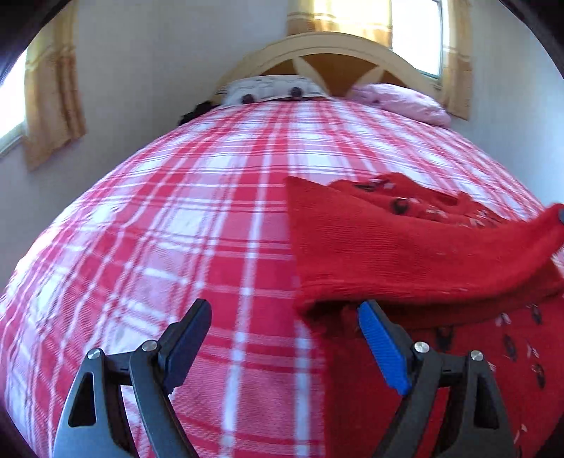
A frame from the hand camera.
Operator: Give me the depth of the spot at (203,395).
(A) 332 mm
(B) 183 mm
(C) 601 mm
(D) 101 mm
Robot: (D) 101 mm
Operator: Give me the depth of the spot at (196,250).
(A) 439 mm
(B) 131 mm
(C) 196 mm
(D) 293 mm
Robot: (C) 196 mm
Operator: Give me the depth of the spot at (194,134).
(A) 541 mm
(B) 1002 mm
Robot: (A) 541 mm
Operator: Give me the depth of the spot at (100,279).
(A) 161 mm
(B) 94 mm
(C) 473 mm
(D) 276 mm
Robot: (A) 161 mm
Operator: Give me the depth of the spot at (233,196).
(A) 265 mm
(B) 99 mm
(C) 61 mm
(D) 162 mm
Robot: (A) 265 mm
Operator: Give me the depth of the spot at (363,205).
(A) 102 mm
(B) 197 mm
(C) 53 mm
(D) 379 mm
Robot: (B) 197 mm
